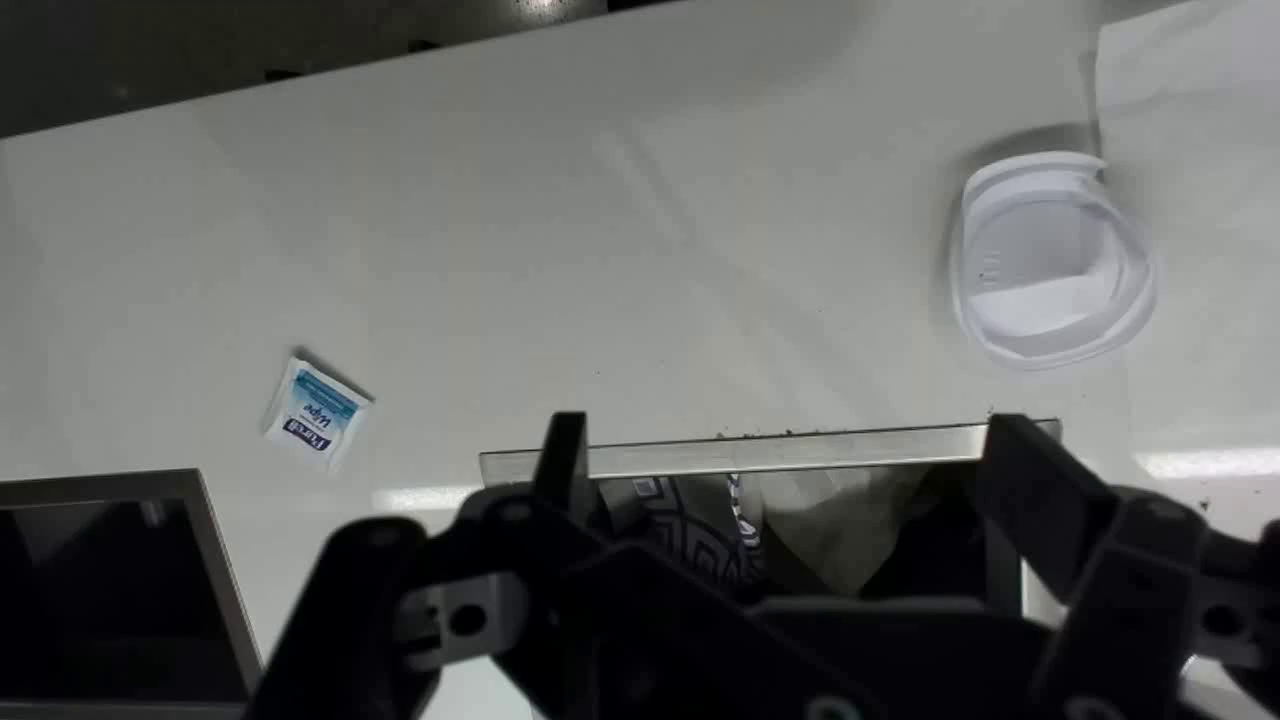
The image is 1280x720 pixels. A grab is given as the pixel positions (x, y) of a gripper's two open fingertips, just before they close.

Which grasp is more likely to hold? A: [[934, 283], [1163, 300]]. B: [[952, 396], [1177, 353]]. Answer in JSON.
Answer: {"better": "A", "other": "slips"}

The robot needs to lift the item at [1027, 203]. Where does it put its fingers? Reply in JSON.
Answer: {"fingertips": [[933, 294], [1164, 245]]}

